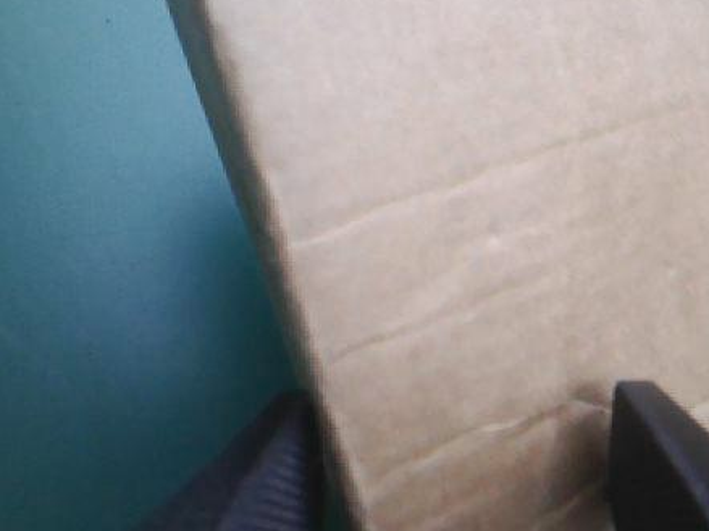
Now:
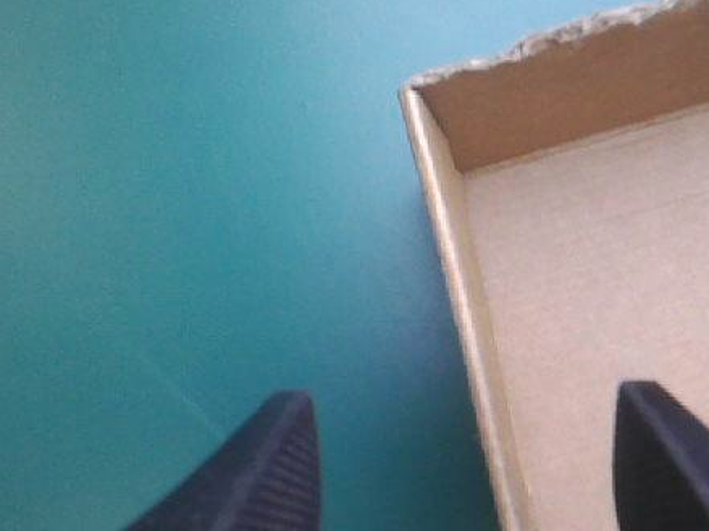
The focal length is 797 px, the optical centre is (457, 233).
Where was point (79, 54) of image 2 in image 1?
out of view
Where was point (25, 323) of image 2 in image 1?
out of view
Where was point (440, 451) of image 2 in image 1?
[256, 346]
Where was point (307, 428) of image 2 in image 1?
on the gripper
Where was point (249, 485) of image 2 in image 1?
on the gripper
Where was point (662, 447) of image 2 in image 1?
on the gripper
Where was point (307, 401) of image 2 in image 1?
on the gripper
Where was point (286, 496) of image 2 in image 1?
on the gripper
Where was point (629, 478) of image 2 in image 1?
on the gripper
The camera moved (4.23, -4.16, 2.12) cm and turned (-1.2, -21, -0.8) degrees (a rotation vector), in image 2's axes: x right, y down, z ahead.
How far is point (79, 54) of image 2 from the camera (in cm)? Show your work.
Match in image 1: out of view, so can't triangulate
Depth ≈ 31.4 cm
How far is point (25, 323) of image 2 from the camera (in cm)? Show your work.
Match in image 1: out of view, so can't triangulate
Depth ≈ 29.8 cm
